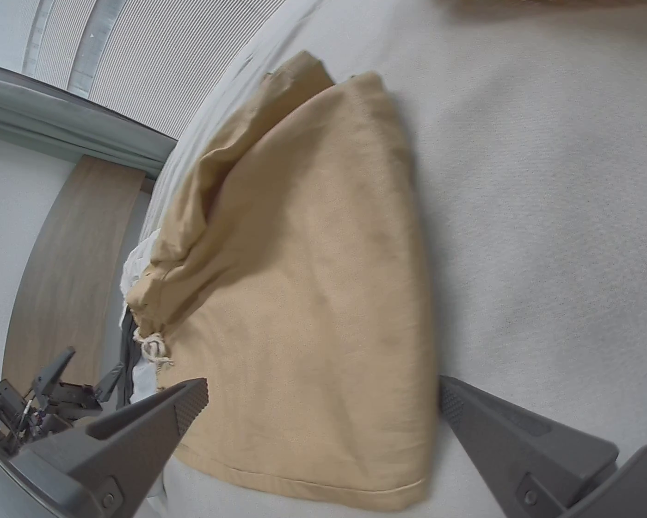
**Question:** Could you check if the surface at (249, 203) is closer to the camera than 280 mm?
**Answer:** yes

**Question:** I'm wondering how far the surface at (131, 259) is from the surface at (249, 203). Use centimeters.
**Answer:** 55.1 cm

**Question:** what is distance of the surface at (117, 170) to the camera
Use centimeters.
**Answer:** 99.9 cm

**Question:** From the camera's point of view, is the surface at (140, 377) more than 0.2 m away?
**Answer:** yes

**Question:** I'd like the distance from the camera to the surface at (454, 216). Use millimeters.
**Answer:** 89 mm

